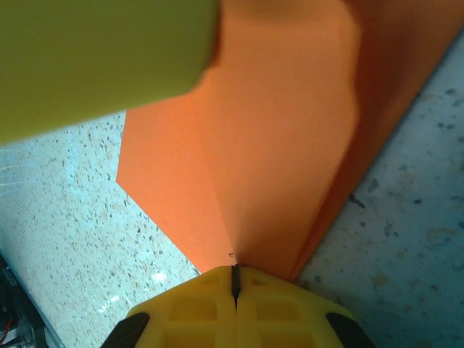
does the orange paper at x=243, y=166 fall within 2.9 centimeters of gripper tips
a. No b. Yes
a. No
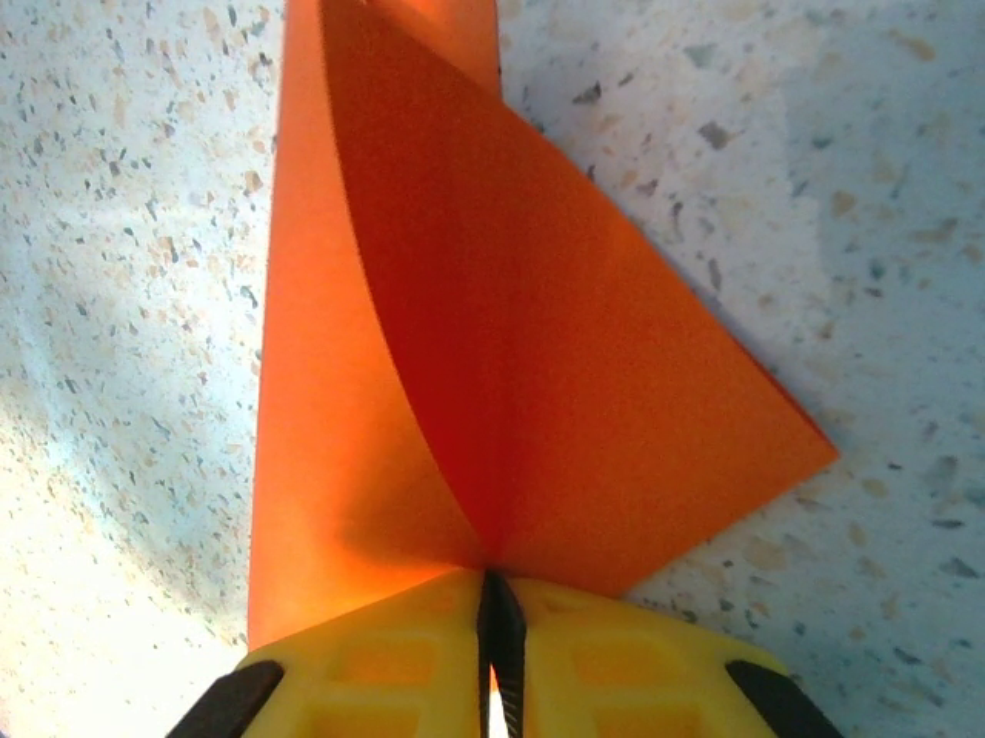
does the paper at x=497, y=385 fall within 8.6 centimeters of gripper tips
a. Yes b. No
a. Yes
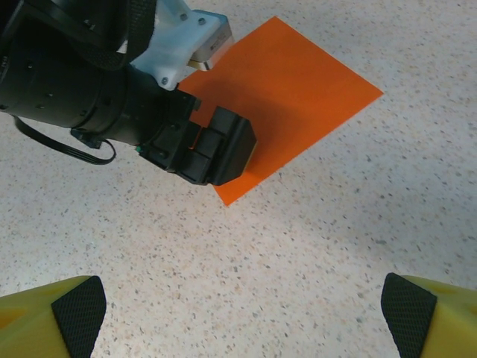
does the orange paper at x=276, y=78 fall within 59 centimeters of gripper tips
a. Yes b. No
a. Yes
